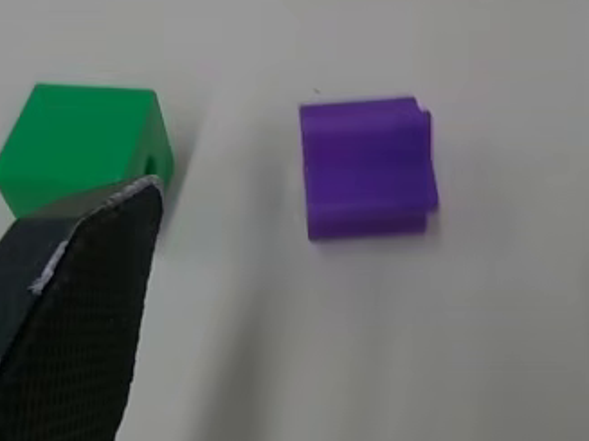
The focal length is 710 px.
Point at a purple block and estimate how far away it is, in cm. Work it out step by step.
Pixel: (370, 168)
Opposite edges: (364, 99), (374, 234)
Size in the image = √((374 - 364)² + (234 - 99)²) = 135 px
Physical size ≈ 3.2 cm
Distance = focal length · physical size / size in the image = 710 · 3.2 / 135 = 16.8 cm
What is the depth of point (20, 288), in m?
0.065
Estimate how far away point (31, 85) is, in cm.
20.2
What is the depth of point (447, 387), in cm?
14.4
